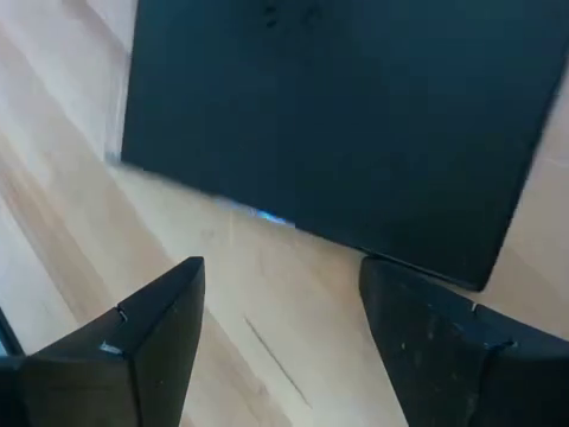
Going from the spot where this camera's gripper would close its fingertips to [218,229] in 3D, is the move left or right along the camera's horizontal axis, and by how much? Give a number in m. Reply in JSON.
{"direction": "left", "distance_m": 0.026}

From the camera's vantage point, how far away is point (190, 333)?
0.277 feet

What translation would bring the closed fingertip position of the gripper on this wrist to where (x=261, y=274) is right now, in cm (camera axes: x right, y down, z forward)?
(-1.0, 0.2, 2.2)

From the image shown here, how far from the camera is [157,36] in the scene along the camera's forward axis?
13.3cm

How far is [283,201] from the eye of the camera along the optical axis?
11.8cm

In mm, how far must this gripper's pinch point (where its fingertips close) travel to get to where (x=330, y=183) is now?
29

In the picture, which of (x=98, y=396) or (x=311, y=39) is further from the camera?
(x=311, y=39)

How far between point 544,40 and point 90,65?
16.1 centimetres

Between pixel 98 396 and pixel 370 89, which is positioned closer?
pixel 98 396

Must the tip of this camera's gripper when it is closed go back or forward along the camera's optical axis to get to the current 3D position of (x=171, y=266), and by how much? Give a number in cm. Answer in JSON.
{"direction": "forward", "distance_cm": 4.2}

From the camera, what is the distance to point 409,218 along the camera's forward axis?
10.0cm

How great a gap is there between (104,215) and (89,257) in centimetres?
2.5

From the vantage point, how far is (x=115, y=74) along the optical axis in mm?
154

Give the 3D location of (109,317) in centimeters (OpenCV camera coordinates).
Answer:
(-3.1, 1.9, 6.7)

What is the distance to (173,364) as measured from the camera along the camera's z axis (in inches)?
2.89

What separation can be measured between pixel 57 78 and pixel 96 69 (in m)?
0.030

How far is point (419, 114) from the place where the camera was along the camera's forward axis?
9.6cm

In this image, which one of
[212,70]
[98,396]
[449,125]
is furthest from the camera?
[212,70]

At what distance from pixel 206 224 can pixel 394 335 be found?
7.5 cm

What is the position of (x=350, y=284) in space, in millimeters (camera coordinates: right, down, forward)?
(19, 21, 116)

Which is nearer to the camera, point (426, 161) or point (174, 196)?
point (426, 161)

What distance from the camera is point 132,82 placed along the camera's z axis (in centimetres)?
14.5

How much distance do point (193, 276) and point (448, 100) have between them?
0.237ft

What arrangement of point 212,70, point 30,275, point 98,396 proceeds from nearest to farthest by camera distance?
point 98,396 < point 212,70 < point 30,275

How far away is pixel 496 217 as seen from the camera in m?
0.092

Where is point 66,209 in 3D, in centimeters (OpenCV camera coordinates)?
(-10.7, -0.2, 18.2)
